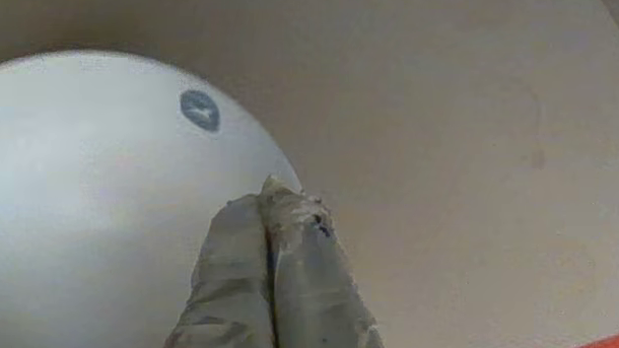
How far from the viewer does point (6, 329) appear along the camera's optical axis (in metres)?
0.168

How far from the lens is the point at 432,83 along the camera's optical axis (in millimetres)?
258

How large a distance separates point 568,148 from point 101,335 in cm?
17.6

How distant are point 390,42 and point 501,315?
11.2 centimetres

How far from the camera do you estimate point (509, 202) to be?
238 mm

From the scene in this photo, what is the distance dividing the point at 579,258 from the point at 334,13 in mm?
127

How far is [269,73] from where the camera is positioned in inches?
9.85

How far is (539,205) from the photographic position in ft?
0.782

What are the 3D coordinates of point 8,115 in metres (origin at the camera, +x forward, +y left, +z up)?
(0.173, 0.084, 0.017)

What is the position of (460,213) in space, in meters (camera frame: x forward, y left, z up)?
(0.234, -0.050, -0.014)

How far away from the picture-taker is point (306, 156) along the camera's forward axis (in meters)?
0.237

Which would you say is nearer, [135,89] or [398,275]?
[135,89]

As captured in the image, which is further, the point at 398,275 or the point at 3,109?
the point at 398,275

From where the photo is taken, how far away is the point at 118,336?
6.96 inches

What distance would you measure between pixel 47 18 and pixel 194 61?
2.31 inches

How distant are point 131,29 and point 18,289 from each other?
115mm

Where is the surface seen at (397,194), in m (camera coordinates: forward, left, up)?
(0.235, -0.029, -0.008)

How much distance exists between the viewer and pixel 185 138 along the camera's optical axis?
18.5 centimetres

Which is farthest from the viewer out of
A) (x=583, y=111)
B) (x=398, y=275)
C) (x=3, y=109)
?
(x=583, y=111)

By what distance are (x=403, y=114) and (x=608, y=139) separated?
0.073 meters

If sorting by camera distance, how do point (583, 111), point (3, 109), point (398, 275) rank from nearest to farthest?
point (3, 109)
point (398, 275)
point (583, 111)

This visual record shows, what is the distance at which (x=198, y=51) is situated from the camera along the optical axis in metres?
0.249
